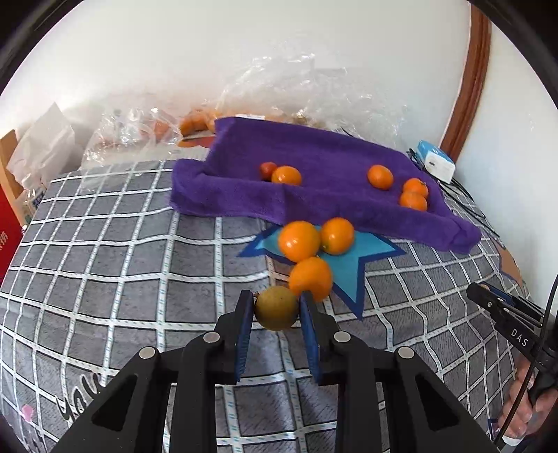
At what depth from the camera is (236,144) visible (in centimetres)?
27.9

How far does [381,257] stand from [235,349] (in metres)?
0.180

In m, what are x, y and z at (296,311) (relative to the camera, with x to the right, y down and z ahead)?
(0.011, 0.038, 0.110)

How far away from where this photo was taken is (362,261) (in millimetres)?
193

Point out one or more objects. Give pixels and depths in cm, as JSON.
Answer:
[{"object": "round yellow-green fruit", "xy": [276, 307], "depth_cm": 10.7}, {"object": "purple towel", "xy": [331, 167], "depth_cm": 30.1}, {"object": "orange", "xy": [310, 279], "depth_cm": 14.2}, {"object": "checked bedspread", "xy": [105, 251], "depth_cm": 15.3}]

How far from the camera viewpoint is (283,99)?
373 mm

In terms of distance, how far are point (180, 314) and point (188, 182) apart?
0.119 m

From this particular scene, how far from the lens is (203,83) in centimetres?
35.8

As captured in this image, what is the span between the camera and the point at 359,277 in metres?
0.180

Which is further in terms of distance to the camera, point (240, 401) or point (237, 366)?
point (240, 401)

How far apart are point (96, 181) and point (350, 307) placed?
336 mm

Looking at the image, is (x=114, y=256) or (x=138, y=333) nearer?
(x=138, y=333)

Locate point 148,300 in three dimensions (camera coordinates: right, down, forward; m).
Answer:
(-0.094, 0.044, 0.133)

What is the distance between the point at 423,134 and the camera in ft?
1.593

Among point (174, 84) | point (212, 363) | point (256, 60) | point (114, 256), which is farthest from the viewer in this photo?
point (174, 84)

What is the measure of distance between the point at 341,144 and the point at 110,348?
415 mm

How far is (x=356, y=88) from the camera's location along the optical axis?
0.364m

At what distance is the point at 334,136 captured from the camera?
1.103 feet
